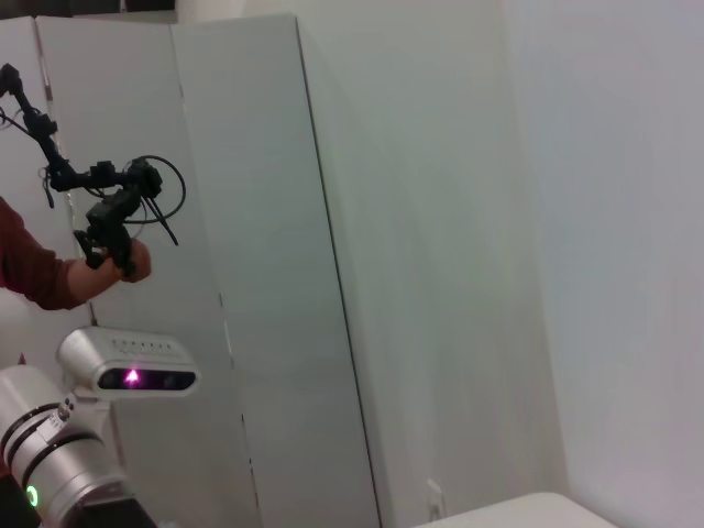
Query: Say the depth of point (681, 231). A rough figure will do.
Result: around 0.5 m
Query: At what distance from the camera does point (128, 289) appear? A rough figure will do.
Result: around 1.8 m
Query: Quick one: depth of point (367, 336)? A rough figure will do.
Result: around 1.8 m
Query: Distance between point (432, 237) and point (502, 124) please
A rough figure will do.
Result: around 0.3 m
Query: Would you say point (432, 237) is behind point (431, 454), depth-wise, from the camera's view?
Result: no
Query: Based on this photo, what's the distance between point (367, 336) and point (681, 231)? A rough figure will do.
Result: around 1.3 m
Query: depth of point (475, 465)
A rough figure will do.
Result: around 1.4 m
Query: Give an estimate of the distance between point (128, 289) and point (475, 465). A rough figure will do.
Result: around 1.0 m
